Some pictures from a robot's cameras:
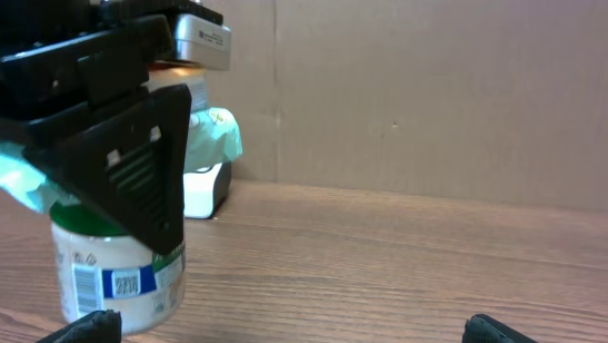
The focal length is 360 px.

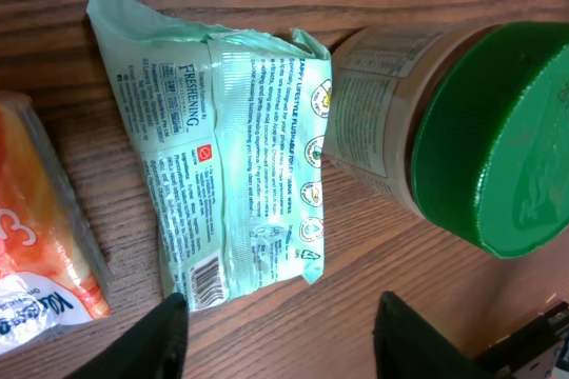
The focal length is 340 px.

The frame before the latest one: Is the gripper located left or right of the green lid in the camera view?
right
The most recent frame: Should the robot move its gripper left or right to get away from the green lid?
left
